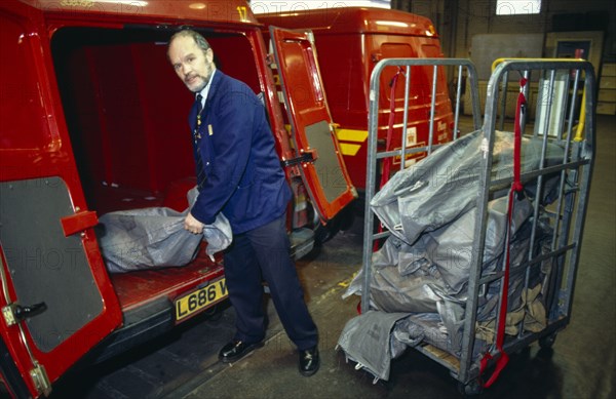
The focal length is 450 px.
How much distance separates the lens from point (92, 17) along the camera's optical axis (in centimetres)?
212

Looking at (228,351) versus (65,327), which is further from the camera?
(228,351)

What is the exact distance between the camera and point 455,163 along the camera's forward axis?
2451 millimetres

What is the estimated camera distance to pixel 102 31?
3924mm

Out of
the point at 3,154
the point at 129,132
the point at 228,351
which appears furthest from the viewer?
the point at 129,132

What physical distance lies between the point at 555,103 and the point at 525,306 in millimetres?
1198

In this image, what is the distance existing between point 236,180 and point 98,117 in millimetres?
3125

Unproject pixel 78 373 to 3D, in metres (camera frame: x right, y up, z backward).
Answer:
(-1.46, -1.11, -2.86)

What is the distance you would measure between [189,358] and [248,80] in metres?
2.30

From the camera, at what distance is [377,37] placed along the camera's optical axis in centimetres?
464

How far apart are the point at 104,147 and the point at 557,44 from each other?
14397 mm

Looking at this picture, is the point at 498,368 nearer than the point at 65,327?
No

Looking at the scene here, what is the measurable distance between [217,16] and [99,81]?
2520 mm

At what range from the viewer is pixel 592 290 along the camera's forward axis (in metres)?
3.85

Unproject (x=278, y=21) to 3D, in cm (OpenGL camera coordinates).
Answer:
(-35, 215, -539)

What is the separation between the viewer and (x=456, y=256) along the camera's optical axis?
7.84 ft

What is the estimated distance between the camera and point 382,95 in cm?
463

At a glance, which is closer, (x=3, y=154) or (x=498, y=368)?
(x=3, y=154)

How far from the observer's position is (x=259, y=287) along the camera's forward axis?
2953 millimetres

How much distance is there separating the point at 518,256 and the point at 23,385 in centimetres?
250

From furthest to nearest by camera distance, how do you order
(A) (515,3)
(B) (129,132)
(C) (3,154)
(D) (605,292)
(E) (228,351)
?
(A) (515,3) → (B) (129,132) → (D) (605,292) → (E) (228,351) → (C) (3,154)

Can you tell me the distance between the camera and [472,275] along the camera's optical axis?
2299mm

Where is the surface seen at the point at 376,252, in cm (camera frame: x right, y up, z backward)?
(44, -35, -290)
